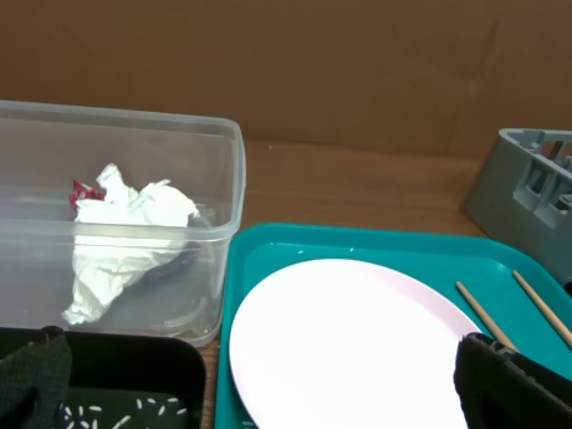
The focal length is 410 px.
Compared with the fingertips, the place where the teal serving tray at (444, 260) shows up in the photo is higher.
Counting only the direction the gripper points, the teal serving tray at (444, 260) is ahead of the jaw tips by 26.7 cm.
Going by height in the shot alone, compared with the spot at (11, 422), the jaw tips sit higher.
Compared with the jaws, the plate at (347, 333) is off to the right.
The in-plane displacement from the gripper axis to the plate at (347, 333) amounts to 6.3 cm to the right and 14.7 cm down.
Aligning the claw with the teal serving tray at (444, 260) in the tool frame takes 17.9 cm to the right and 15.3 cm down.
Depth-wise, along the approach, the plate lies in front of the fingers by 16.0 cm.
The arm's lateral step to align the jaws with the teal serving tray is 17.9 cm to the right.
